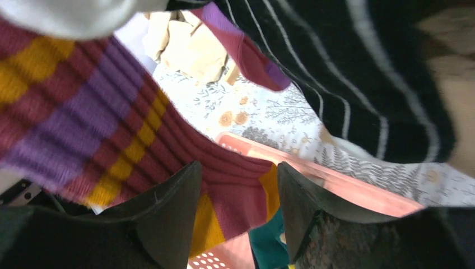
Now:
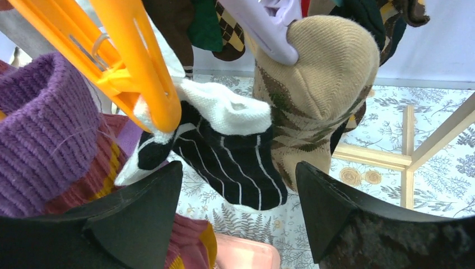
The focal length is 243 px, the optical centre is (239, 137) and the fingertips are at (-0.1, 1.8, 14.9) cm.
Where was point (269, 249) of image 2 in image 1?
[412, 206]
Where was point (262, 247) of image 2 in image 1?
[403, 202]
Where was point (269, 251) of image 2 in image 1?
[411, 208]
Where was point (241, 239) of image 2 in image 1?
[369, 185]
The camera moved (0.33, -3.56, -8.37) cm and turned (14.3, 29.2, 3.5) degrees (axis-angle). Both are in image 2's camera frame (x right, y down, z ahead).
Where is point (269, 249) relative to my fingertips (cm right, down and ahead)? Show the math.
Same point in image 1: (412, 206)
Lens distortion: too large to triangulate
Depth by eye ≈ 34.2 cm
Right of the camera = (x - centre x) * depth / focal length = (269 - 239) * 34.2 / 243 = 4.2 cm
Down from the camera = (y - centre y) * depth / focal length = (249 - 137) * 34.2 / 243 = 15.8 cm
Offset = (right, down, depth) - fingertips = (4.2, 15.8, 34.2) - (-0.1, 1.8, 14.9) = (4.3, 14.0, 19.3) cm
Between the fingers? no
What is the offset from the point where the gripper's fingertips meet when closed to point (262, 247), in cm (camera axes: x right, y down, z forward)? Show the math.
Same point in image 1: (403, 202)
Lens distortion: small
Without the rotation = (403, 202) rotated by (-14.3, -29.2, -3.5) degrees = (271, 249)
Parallax in x = 271 - 262 = 9 px, too small to triangulate
Depth by eye ≈ 34.5 cm
Right of the camera = (x - centre x) * depth / focal length = (262 - 239) * 34.5 / 243 = 3.3 cm
Down from the camera = (y - centre y) * depth / focal length = (247 - 137) * 34.5 / 243 = 15.6 cm
Offset = (right, down, depth) - fingertips = (3.3, 15.6, 34.5) - (-0.1, 1.8, 14.9) = (3.4, 13.8, 19.6) cm
Between the fingers? no
